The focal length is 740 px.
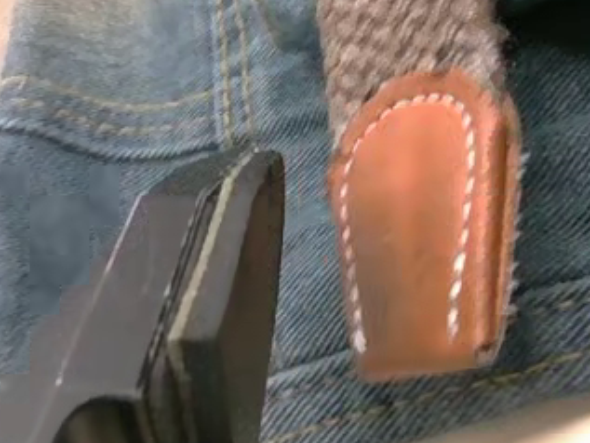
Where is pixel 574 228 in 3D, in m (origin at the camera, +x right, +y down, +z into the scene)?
(0.040, 0.001, 0.100)

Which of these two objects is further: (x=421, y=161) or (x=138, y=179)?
(x=138, y=179)

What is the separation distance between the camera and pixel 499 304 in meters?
0.09

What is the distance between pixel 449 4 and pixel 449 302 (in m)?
0.04

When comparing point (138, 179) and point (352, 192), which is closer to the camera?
point (352, 192)

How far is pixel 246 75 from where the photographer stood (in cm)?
15.1

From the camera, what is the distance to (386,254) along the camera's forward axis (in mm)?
100

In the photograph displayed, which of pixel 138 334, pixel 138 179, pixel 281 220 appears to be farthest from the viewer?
pixel 138 179

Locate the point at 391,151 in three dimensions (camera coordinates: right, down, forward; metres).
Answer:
(0.013, -0.010, 0.102)

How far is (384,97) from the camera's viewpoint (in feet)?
0.34

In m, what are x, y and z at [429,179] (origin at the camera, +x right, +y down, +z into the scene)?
(0.018, -0.006, 0.096)

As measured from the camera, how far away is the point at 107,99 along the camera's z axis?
0.17m

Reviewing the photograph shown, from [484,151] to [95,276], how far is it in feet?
0.16

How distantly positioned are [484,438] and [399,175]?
0.04m

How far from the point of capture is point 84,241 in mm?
158

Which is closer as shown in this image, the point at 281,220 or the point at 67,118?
the point at 281,220

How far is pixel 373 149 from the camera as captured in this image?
10.4 cm

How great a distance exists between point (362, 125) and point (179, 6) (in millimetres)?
79

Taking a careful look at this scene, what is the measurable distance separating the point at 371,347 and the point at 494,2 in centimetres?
5.3

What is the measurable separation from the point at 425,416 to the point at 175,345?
2.35 inches

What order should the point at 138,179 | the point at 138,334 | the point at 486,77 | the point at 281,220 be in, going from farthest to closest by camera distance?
the point at 138,179 → the point at 281,220 → the point at 486,77 → the point at 138,334

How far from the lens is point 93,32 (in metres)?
0.17

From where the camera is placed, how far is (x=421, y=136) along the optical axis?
9.8 centimetres
